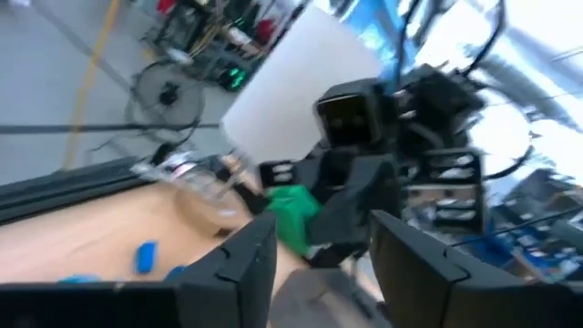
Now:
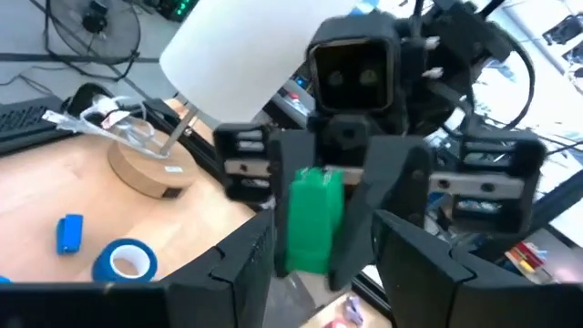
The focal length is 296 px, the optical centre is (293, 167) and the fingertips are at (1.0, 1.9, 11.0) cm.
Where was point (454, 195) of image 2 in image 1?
[436, 207]
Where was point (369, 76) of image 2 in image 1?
[359, 120]
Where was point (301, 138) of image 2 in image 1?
[310, 163]
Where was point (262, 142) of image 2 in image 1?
[290, 173]
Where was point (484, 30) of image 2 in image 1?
[458, 89]
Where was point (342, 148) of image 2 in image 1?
[343, 171]
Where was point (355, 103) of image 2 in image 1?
[353, 139]
